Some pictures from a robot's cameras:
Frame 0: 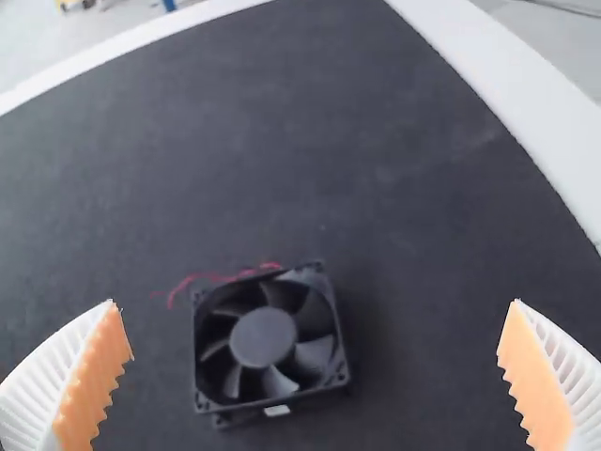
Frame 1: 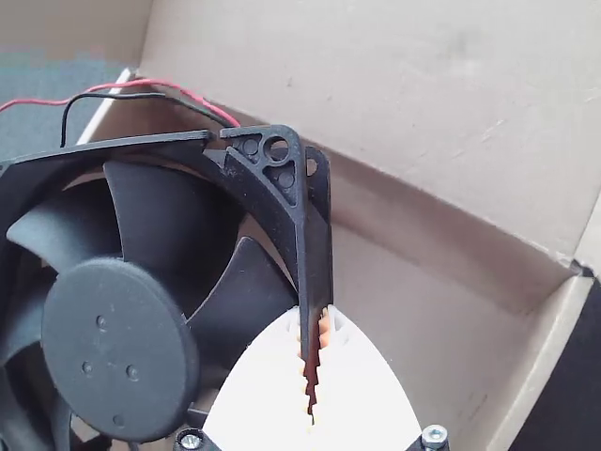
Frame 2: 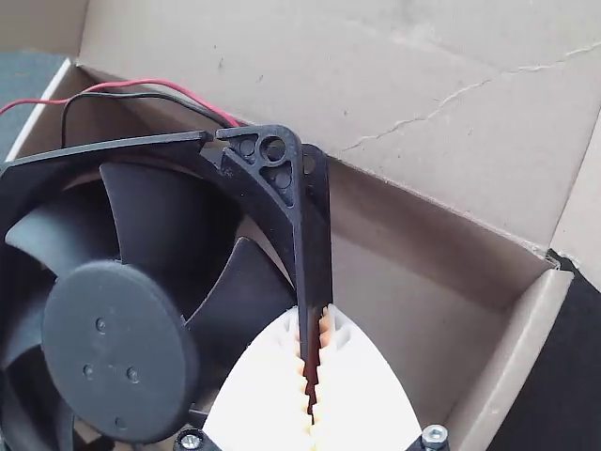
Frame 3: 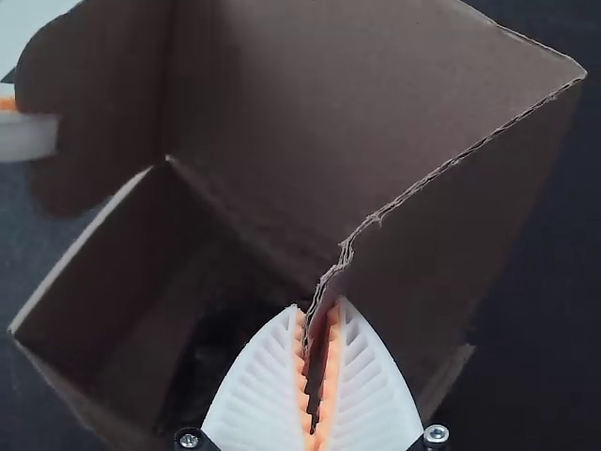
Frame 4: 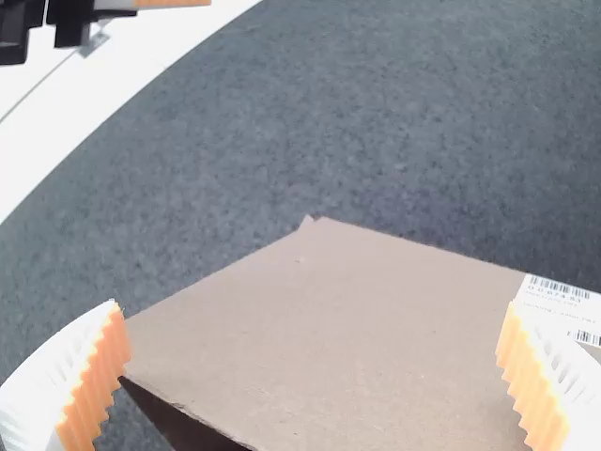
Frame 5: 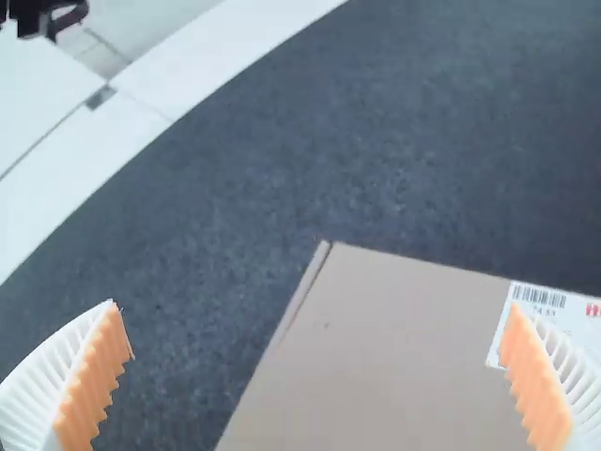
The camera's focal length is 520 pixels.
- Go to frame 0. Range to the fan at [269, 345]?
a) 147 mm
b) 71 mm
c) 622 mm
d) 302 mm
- d
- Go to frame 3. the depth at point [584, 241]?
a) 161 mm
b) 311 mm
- b
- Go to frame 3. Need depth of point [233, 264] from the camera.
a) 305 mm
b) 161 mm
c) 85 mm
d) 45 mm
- a
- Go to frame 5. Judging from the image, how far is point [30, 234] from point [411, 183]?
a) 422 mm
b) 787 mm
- a
